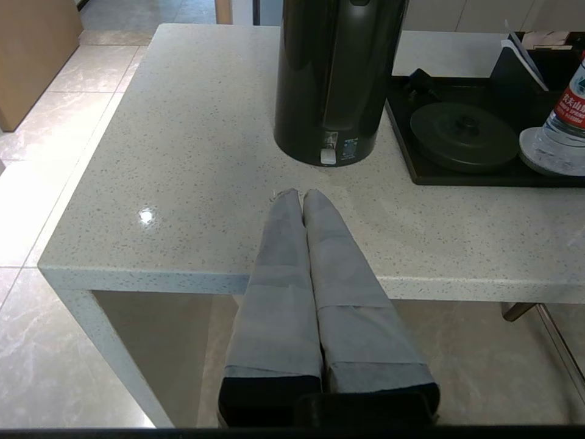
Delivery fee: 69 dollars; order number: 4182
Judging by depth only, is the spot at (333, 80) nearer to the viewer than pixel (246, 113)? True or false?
true
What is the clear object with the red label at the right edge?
It looks like a plastic bottle.
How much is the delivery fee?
The delivery fee is 69 dollars.
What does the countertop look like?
It is a pale, speckled surface with a slight shine.
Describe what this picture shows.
Two grey gripper fingers reach over a pale speckled counter towards a tall dark kettle-like container, with a black tray of items to the right and a tiled floor to the left.
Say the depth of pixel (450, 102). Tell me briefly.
Around 53.8 cm.
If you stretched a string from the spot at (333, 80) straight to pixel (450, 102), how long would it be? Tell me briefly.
Around 26.3 cm, point to point.
